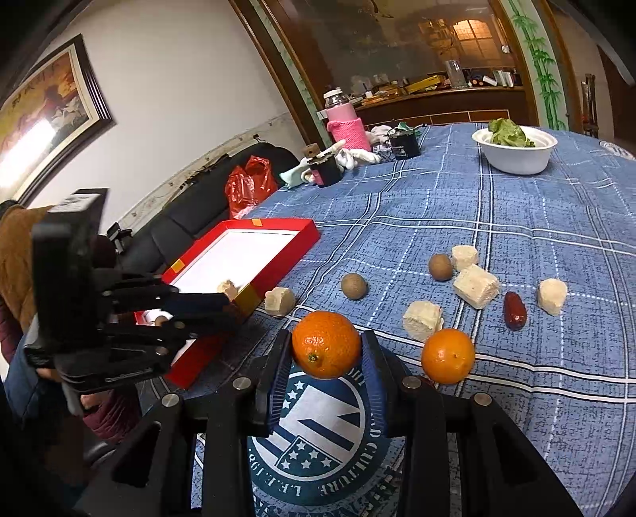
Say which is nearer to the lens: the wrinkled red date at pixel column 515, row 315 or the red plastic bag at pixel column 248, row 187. the wrinkled red date
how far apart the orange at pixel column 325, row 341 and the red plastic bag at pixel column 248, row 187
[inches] 35 inches
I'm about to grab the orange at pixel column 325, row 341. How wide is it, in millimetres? 31 millimetres
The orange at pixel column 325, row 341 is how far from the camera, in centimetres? 10 centimetres
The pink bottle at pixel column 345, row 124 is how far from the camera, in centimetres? 44 centimetres
